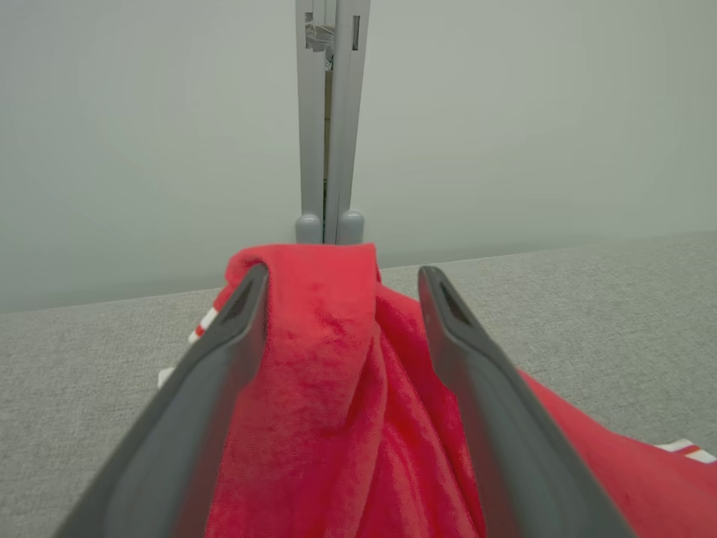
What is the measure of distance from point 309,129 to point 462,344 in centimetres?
43.7

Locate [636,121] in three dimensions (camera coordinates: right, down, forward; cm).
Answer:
(41.3, -22.0, 54.8)

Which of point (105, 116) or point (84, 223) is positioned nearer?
point (105, 116)

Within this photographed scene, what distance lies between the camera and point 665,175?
63.2 cm

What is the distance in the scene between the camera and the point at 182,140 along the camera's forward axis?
439mm

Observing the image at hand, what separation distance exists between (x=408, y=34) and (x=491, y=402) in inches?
17.73

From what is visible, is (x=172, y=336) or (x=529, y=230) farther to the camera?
(x=529, y=230)

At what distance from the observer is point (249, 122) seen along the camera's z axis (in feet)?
1.452

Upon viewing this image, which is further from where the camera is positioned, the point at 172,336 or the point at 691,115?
the point at 691,115

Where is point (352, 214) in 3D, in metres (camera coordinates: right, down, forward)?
(-0.009, -0.087, 0.570)

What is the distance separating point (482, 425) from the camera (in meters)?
0.072

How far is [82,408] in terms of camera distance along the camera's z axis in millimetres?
190

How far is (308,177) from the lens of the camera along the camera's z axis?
0.510 meters

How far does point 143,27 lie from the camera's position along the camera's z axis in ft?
1.152

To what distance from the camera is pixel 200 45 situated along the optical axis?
374 mm

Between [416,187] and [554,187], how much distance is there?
234 mm

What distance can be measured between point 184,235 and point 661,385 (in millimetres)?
556
